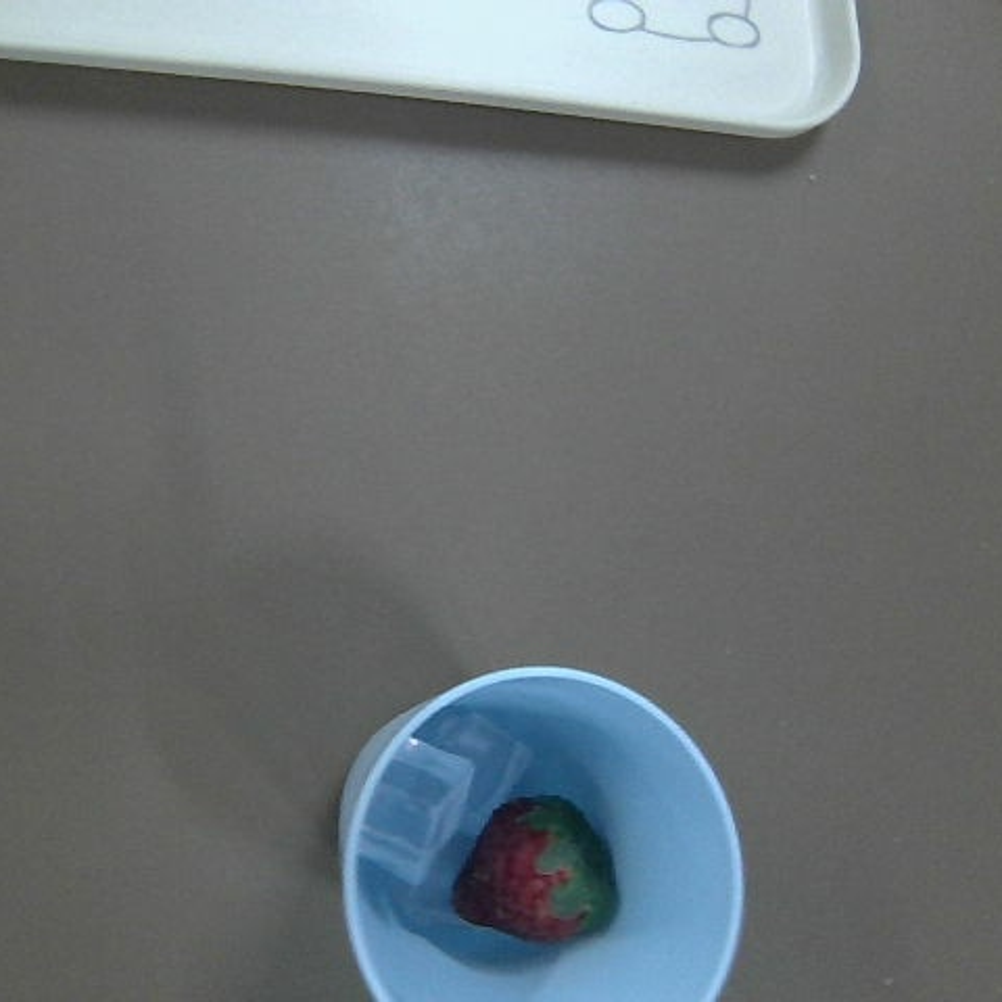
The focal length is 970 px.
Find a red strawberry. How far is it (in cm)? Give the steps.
Pixel: (537, 869)
Opposite edges: (474, 848), (614, 892)
Span in pixels = √((614 - 474)² + (892 - 848)²) = 147 px
Real span ≈ 3.5 cm
Distance from the camera = focal length · real span / span in pixels = 970 · 3.5 / 147 = 23.1 cm
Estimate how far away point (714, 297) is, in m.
0.303
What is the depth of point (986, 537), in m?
0.310
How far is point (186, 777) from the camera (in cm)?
24.6
